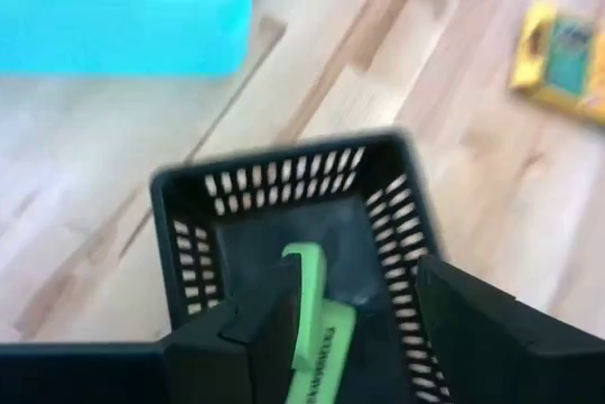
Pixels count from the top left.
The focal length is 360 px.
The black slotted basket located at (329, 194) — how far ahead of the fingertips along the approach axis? about 9.5 cm
